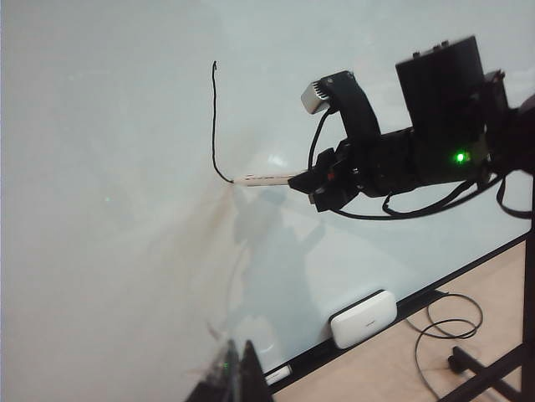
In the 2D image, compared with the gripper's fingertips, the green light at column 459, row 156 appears higher.
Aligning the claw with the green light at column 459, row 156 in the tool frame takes 15.0 centimetres right and 3.3 centimetres down.
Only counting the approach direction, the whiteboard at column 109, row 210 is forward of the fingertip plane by 33.9 centimetres.
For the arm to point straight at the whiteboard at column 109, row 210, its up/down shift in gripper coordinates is 15.7 centimetres down.
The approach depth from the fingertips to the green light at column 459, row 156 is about 21.2 centimetres.
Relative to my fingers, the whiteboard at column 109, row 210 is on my left.
